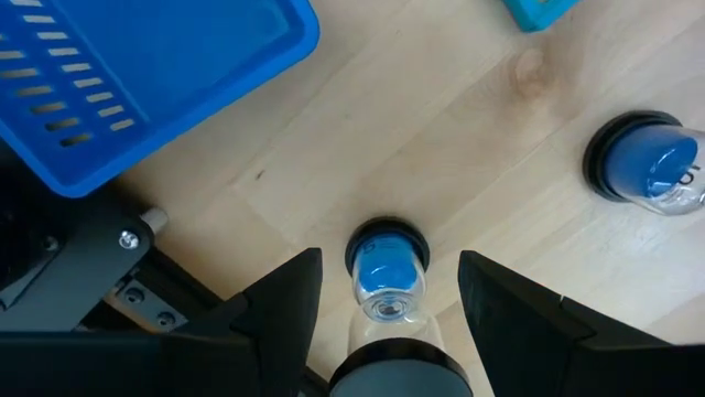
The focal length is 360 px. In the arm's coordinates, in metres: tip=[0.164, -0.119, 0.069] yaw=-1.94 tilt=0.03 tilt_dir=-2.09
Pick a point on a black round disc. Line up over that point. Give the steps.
Black round disc: at (635, 119)
Spot straight below the gripper: (370, 183)
Offset right in the image ~ 0.127 m
Offset up in the image ~ 0.033 m
Image right, in the arm's axes = (cos(yaw), sin(yaw)) = (cos(-1.94), sin(-1.94)) = (-0.361, -0.933)
Image up, in the arm's axes = (-sin(yaw), cos(yaw)) = (0.933, -0.361)
Move = offset right * image right + offset up * image up = 0.127 * (-0.361, -0.933) + 0.033 * (0.933, -0.361) = (-0.015, -0.130) m
Target = tip + move = (0.164, -0.119) + (-0.015, -0.130) = (0.149, -0.249) m
Distance to move = sqrt((-0.015)**2 + (-0.130)**2) = 0.131 m
Lined up before the move (within 0.02 m)? 0.131 >= 0.02, so no
